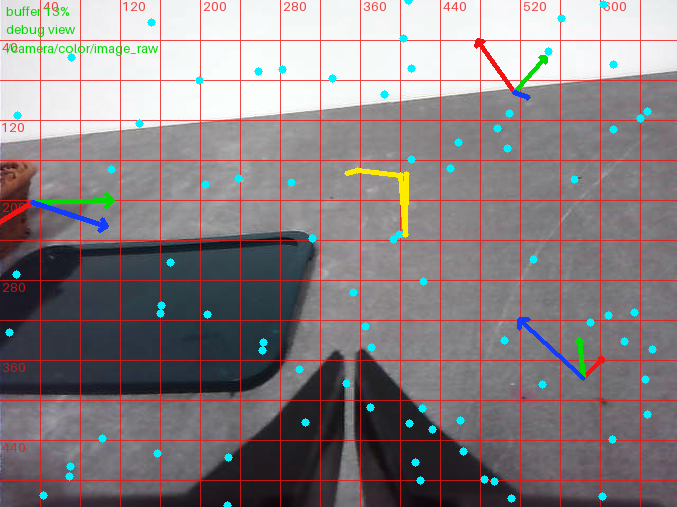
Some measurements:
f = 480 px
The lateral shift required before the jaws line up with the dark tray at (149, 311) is 5.6 inches left.
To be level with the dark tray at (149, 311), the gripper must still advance 8.0 inches.
